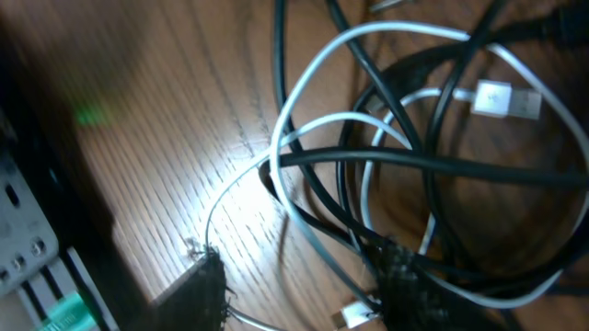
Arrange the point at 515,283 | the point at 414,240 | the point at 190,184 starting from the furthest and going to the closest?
the point at 190,184, the point at 414,240, the point at 515,283

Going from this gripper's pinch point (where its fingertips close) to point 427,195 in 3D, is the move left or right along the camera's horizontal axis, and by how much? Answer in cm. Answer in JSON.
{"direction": "right", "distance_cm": 6.1}

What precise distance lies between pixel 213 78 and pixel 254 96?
0.027 meters

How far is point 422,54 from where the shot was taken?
0.136 meters

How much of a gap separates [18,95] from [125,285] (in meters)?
0.149

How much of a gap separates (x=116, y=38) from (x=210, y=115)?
0.080m

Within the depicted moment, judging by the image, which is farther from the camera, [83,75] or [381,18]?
[83,75]

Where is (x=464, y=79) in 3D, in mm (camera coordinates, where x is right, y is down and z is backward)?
(79, -39, -136)

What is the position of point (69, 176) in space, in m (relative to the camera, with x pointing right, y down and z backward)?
(-0.150, 0.008, -0.200)

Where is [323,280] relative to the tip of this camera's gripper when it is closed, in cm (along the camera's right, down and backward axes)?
(1.7, 2.8, -6.5)

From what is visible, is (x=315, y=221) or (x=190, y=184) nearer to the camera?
(x=315, y=221)

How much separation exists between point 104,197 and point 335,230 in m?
0.151

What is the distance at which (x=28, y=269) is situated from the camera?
175mm

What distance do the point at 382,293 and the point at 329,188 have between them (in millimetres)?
75

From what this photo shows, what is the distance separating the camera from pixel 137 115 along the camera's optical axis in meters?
0.183

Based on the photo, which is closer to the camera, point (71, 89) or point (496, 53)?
point (496, 53)

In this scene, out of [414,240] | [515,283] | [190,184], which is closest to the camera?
[515,283]

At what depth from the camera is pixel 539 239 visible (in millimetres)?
132

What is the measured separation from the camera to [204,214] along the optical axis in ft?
0.576

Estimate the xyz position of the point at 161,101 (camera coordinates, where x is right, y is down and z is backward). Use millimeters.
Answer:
(-78, -37, -178)

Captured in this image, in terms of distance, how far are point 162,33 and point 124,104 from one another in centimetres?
5.0

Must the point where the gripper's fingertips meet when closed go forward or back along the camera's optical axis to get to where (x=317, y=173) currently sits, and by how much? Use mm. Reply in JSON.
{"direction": "forward", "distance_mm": 62}

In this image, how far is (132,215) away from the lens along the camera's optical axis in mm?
189

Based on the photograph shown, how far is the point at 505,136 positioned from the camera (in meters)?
0.133

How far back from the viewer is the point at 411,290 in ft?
0.212

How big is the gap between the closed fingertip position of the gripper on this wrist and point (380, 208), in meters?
0.072

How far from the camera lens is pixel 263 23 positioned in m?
0.158
